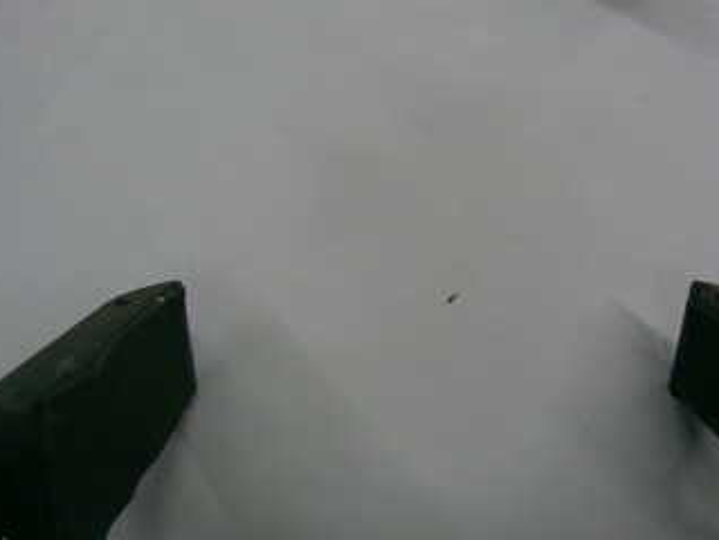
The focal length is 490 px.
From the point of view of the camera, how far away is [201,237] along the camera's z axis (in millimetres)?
113

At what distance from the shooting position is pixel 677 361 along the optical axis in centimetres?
8.4

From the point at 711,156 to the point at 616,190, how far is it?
2.8 centimetres

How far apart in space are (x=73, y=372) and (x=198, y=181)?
69 mm

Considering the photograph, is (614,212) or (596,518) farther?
(614,212)

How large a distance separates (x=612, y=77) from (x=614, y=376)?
0.273 ft

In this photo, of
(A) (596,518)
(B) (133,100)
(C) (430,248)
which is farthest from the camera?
(B) (133,100)

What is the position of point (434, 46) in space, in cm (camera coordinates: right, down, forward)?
(2.1, -6.3, 13.6)

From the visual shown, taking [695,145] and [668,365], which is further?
[695,145]

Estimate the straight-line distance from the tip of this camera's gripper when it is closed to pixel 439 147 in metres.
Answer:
0.04

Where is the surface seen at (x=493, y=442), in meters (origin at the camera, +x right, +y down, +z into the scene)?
(0.025, 0.032, 0.090)

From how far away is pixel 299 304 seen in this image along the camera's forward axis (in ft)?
0.34

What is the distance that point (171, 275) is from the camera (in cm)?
10.9

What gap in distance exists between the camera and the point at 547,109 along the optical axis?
124 mm

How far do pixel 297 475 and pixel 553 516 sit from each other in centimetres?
4.6

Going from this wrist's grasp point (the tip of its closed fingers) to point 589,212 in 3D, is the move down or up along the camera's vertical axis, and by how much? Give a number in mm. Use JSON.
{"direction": "up", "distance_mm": 20}

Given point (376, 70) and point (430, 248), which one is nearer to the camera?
point (430, 248)

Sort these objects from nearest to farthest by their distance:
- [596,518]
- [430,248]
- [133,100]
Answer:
[596,518]
[430,248]
[133,100]

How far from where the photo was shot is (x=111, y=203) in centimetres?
11.9

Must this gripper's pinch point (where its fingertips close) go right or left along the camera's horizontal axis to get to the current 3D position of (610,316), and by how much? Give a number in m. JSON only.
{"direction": "right", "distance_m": 0.037}

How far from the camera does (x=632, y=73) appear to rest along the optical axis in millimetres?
129

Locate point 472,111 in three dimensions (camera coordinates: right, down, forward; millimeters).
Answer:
(30, -41, 125)

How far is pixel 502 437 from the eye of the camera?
0.09m

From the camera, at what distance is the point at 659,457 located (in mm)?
87

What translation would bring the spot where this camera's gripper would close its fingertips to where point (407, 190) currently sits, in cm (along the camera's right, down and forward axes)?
(-0.4, -2.5, 0.4)

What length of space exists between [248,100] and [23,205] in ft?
0.20

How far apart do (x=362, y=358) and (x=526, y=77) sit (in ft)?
0.29
